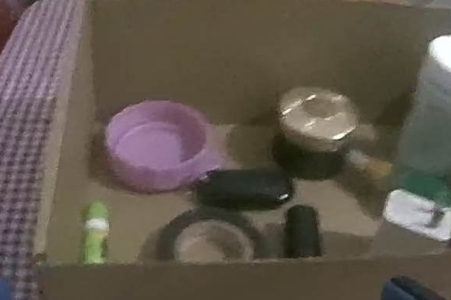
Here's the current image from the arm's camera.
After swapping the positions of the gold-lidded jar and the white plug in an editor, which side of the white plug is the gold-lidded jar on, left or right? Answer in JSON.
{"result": "right"}

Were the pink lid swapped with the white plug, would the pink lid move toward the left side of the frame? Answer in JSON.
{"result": "no"}

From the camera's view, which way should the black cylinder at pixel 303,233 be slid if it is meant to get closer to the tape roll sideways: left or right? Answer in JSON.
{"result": "left"}

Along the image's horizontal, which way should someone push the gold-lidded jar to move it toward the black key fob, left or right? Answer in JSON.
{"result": "left"}

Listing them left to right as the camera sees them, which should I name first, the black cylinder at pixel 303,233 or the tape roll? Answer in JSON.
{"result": "the tape roll"}

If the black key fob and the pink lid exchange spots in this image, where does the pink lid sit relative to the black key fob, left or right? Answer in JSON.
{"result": "right"}

